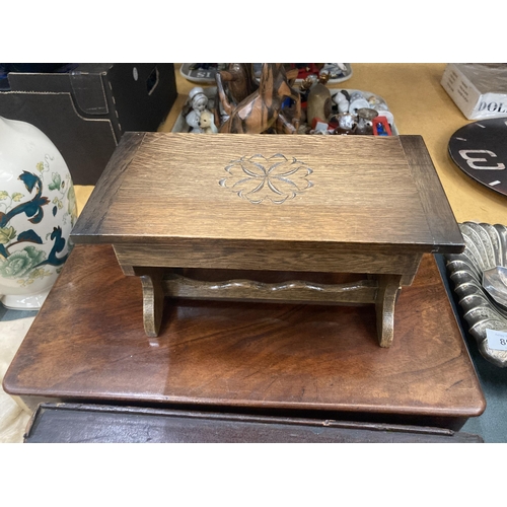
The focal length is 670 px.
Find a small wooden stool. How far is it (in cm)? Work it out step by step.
Position in the image: (270, 215)
Opposite edges: (84, 212), (455, 221)
Apparent span = √((455 - 84)² + (221 - 212)²) = 371 px
True span ≈ 31.5 cm
Distance from the camera = focal length · true span / apparent span = 670 · 31.5 / 371 = 56.9 cm
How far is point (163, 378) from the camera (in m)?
0.595
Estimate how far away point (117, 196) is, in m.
0.570
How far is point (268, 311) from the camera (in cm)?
65.1
